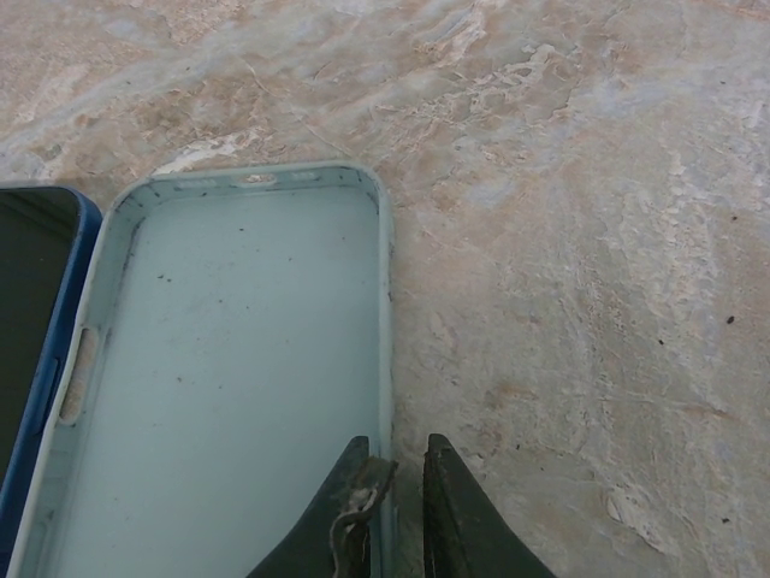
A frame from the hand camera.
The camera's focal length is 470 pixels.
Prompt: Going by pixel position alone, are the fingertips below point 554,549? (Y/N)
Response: N.

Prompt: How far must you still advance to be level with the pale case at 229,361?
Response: Something like 2.3 centimetres.

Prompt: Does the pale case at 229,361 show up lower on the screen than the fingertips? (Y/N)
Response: N.

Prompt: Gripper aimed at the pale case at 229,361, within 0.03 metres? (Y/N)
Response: N

